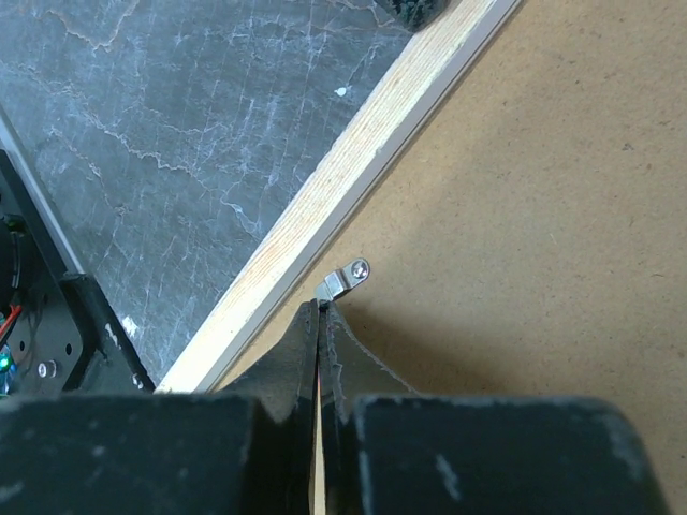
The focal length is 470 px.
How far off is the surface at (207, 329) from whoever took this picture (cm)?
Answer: ~17.0 cm
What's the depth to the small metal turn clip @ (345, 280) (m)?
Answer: ~0.151 m
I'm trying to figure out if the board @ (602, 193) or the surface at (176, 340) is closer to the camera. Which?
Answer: the board @ (602, 193)
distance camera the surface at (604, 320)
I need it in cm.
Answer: ~11.2 cm
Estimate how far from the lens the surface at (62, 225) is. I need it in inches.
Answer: ~10.9 in
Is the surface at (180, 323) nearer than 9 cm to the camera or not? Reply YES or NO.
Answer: NO
